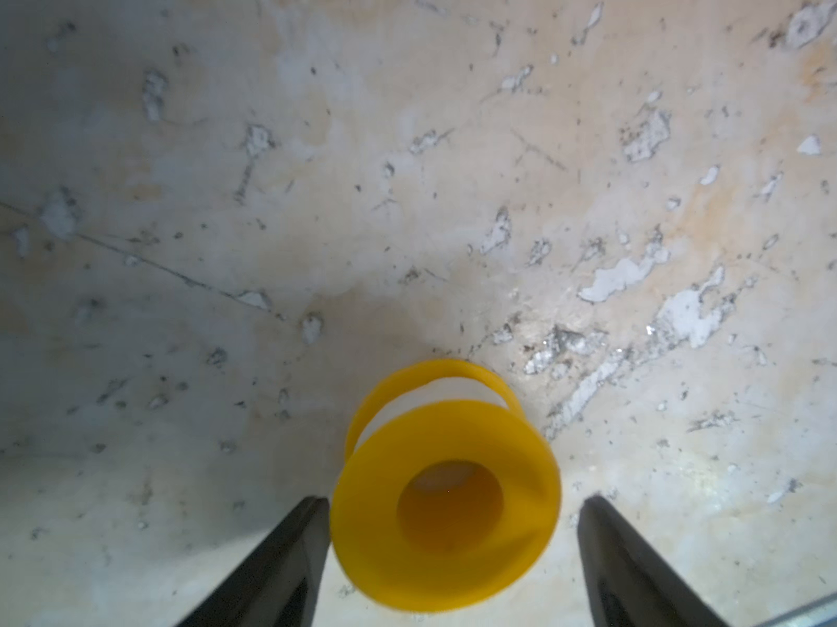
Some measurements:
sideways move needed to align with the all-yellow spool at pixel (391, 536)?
1.7cm left.
